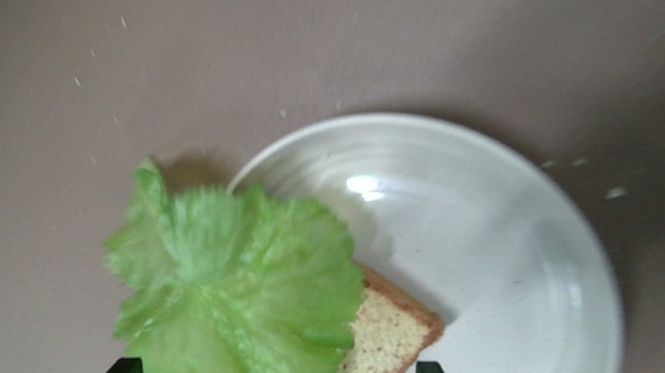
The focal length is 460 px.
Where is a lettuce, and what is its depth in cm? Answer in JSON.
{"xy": [236, 319], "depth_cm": 20.9}
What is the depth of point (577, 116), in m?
0.20
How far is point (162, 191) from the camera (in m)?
0.25
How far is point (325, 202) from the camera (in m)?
0.24
